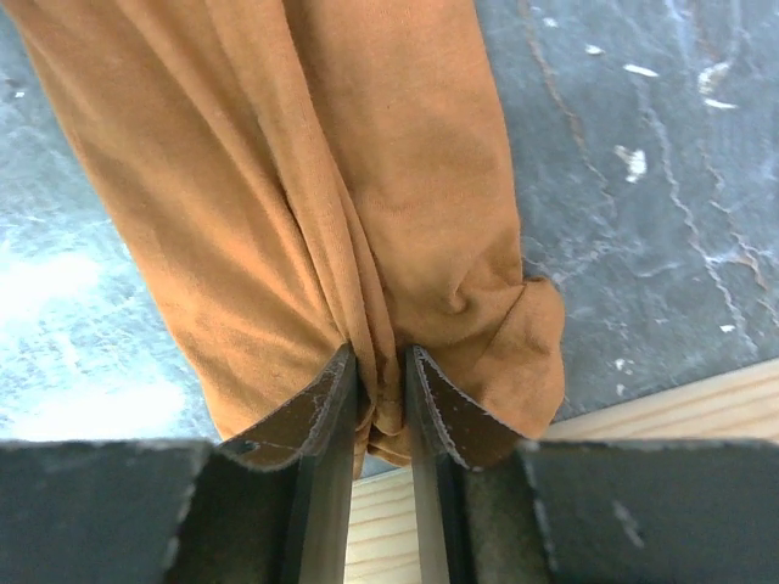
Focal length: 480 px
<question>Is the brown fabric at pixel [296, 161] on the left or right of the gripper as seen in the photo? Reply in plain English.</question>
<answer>Left, judging by the image.</answer>
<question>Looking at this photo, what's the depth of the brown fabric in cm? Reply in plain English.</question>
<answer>I'd say 12.0 cm.</answer>
